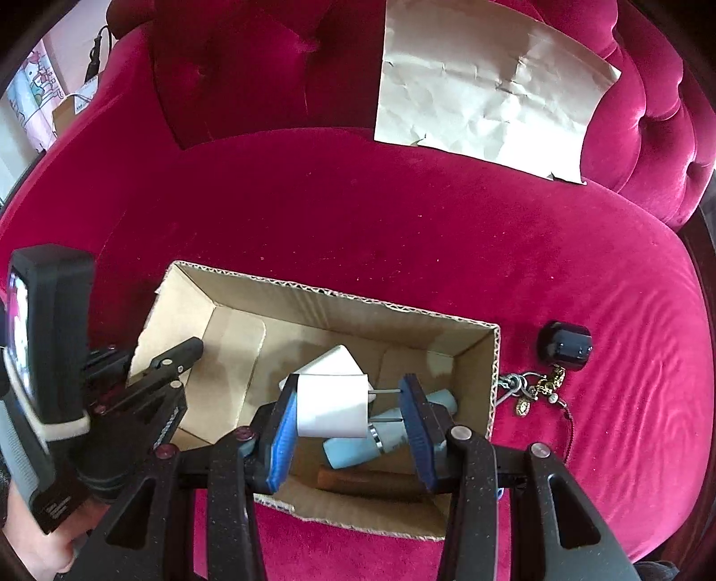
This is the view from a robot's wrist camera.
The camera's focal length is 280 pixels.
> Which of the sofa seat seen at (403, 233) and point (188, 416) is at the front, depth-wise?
Point (188, 416)
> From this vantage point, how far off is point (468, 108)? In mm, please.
259 mm
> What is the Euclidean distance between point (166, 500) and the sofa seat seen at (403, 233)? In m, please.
0.241 m
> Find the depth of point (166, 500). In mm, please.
42 mm
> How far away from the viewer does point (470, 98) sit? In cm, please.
25.0 cm
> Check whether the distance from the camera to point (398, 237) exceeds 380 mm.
No
